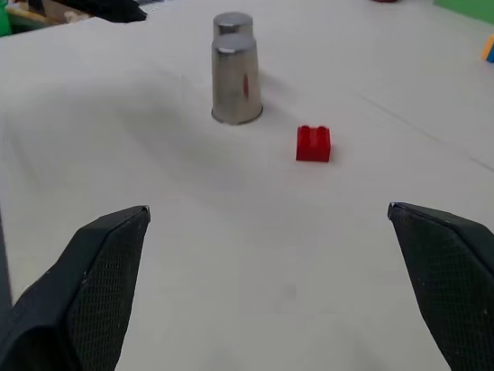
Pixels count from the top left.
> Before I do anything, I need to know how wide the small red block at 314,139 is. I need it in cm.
around 2.9 centimeters
